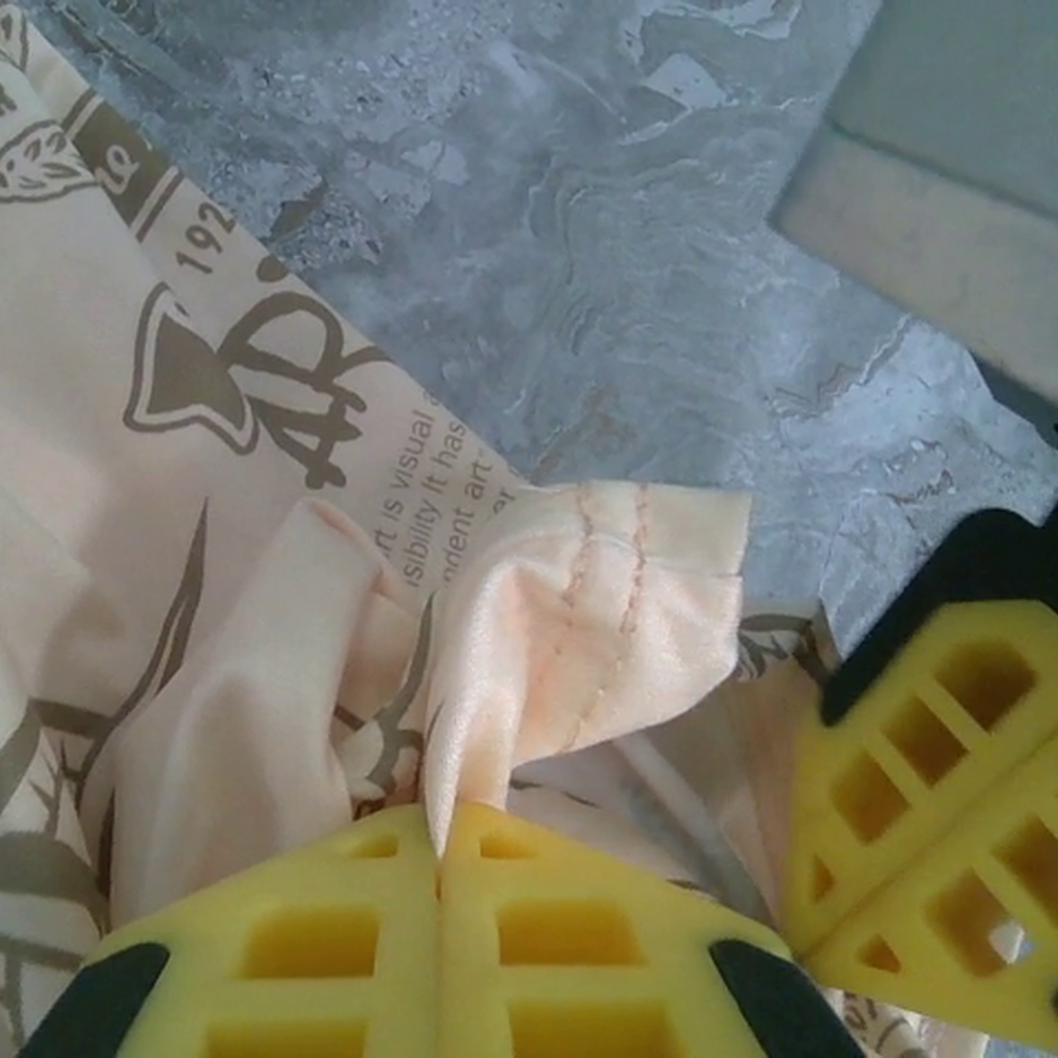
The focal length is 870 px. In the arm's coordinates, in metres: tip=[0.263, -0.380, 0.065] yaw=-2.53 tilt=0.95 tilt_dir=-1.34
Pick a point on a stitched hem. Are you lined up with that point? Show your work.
Stitched hem: pixel (611, 583)
Where the gripper would land if it went straight down: (292, 868)
Error right in the picture ≈ 0.008 m
Error up in the picture ≈ 0.025 m
Picture right, in the arm's axes = (cos(yaw), sin(yaw)) = (cos(-2.53), sin(-2.53)) = (-0.819, -0.574)
Picture up, in the arm's axes = (-sin(yaw), cos(yaw)) = (0.574, -0.819)
Move = error right × picture right + error up × picture up = 0.008 × (-0.819, -0.574) + 0.025 × (0.574, -0.819) = (0.008, -0.025) m
Target = tip + move = (0.263, -0.380) + (0.008, -0.025) = (0.271, -0.405) m
Distance to move = √(0.008² + (-0.025)²) = 0.026 m
Lined up (within 0.02 m)? 0.026 ≥ 0.02, so no
